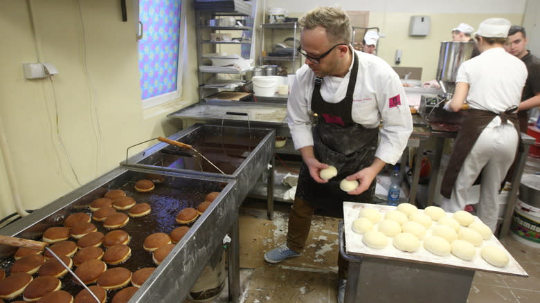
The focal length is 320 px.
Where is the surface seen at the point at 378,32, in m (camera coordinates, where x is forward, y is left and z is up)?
(5.14, -1.76, 1.94)

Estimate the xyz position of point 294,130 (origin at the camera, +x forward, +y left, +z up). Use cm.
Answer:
(209, -16, 14)

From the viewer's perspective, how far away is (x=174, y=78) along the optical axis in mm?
3252

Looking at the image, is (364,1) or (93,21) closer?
(93,21)

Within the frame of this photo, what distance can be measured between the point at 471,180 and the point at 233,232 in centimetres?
203

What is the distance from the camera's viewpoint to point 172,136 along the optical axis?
2.38 metres

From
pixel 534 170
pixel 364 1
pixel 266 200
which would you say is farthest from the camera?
pixel 364 1

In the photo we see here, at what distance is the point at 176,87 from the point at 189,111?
1.47 ft

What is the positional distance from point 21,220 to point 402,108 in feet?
6.20

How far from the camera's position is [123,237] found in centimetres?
140

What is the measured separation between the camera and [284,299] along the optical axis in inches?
83.4

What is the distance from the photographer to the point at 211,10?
309cm

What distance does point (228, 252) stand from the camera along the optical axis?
71.1 inches

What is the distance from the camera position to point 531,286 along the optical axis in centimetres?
229

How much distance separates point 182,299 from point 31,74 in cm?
133

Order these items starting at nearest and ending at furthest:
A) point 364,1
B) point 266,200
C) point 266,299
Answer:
point 266,299 → point 266,200 → point 364,1

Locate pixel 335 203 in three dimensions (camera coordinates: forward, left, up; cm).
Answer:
(210, -43, -34)

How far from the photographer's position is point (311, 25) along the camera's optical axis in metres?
1.54

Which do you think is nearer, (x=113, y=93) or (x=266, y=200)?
(x=113, y=93)

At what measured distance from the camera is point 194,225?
1265 millimetres

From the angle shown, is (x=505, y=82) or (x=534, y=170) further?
(x=534, y=170)

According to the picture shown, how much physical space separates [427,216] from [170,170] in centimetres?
138

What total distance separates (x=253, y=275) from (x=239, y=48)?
3.39 meters
